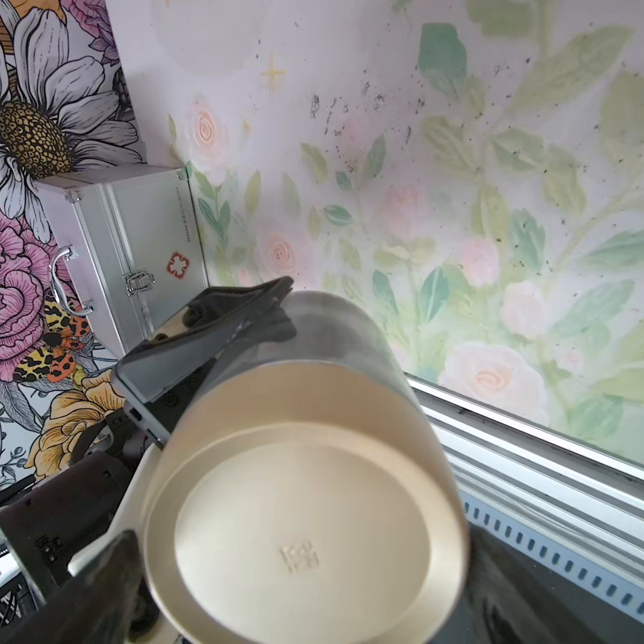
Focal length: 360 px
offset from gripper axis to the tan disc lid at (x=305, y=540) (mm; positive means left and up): +0, +12
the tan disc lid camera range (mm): 82
